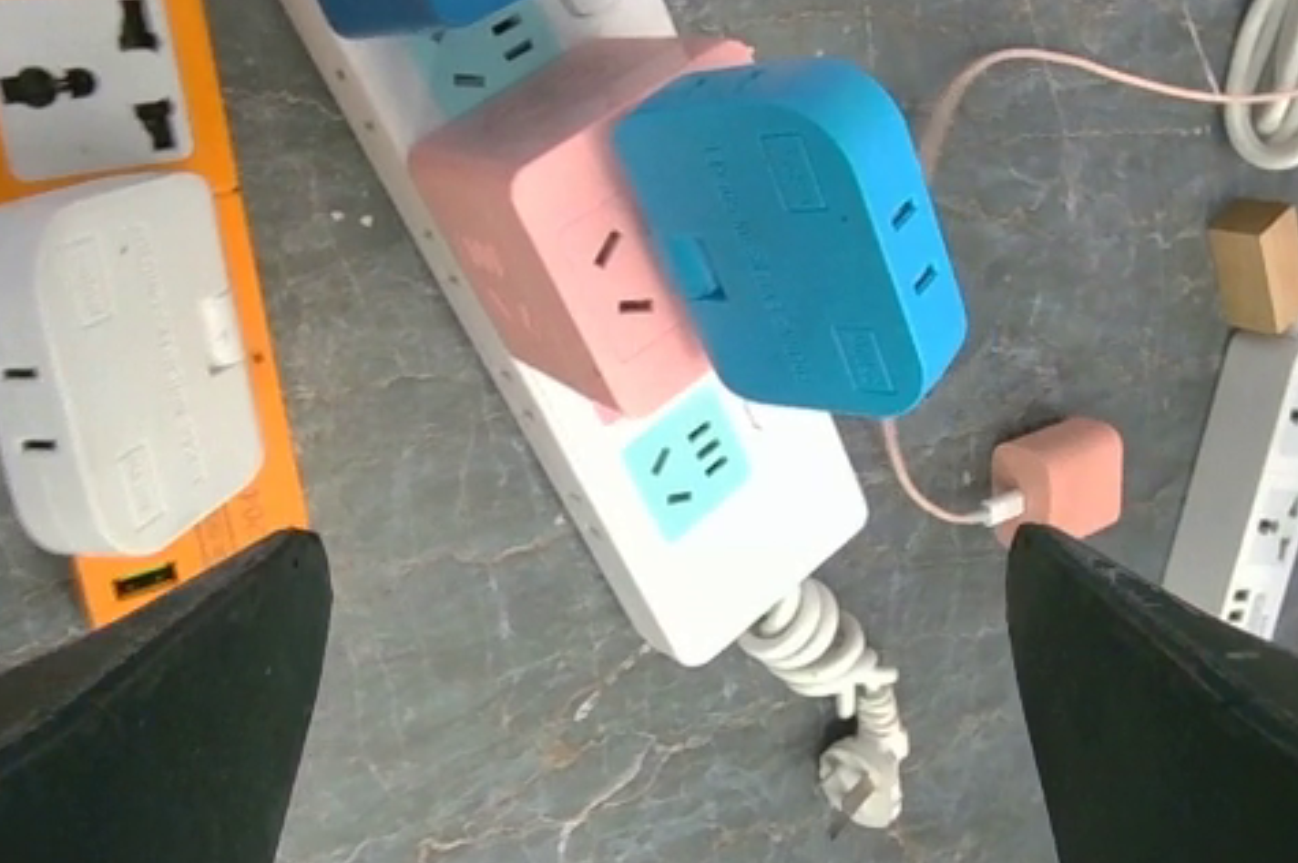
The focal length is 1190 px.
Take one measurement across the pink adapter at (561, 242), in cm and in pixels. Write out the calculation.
True size ≈ 7.3 cm
Edges: (542, 370), (591, 43)
Size in pixels = √((591 − 542)² + (370 − 43)²) = 331 px
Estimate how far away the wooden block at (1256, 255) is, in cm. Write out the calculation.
True size ≈ 5.5 cm
Edges: (1248, 201), (1269, 330)
Size in pixels = √((1269 − 1248)² + (330 − 201)²) = 131 px
Depth = focal length × true size / size in pixels = 1190 × 5.5 / 131 = 50.0 cm
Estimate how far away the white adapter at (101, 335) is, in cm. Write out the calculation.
True size ≈ 6.5 cm
Edges: (70, 185), (148, 552)
Size in pixels = √((148 − 70)² + (552 − 185)²) = 375 px
Depth = focal length × true size / size in pixels = 1190 × 6.5 / 375 = 20.6 cm
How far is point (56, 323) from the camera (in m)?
0.190
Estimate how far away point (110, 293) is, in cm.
20.2
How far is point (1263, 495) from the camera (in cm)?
50.2
